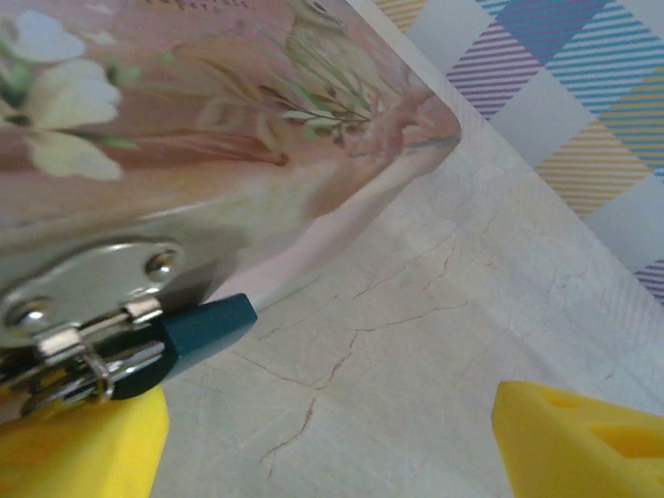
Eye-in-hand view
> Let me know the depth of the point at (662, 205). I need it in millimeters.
464
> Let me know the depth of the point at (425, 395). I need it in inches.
6.8
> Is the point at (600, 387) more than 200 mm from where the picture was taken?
yes
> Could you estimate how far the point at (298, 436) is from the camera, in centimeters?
13.2
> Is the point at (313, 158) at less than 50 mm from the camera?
no
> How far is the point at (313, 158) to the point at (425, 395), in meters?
0.137
